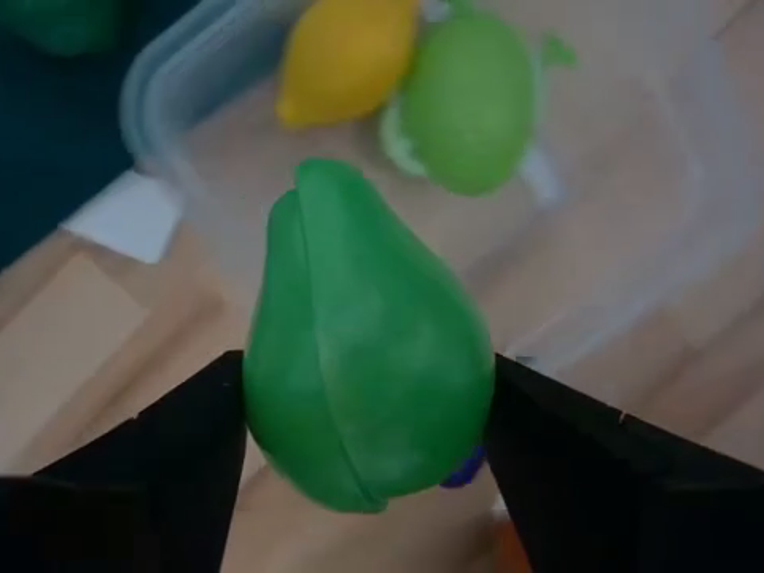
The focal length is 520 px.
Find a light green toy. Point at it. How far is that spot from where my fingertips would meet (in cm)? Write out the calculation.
Where the fingertips would meet: at (363, 381), depth ≈ 11.0 cm
Light green toy: at (459, 128), depth ≈ 18.6 cm
Ahead = object depth - fingertip depth = 18.6 - 11.0 = 7.6 cm
Right of the fingertips ≈ 4.2 cm
Down from the fingertips ≈ -7.8 cm
Total distance = √(ahead² + right² + down²) = √(7.6² + 4.2² + (-7.8)²) = 11.7 cm
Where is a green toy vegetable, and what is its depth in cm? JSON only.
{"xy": [370, 355], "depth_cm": 8.1}
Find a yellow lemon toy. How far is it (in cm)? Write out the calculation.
Pixel: (349, 54)
Edge pixels: (284, 64), (409, 64)
Size in pixels = 409 - 284 = 125 px
Real size ≈ 4.6 cm
Distance = focal length × real size / size in pixels = 520 × 4.6 / 125 = 19.1 cm
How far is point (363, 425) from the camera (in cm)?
8.2
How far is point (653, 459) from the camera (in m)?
0.062
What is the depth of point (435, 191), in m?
0.237
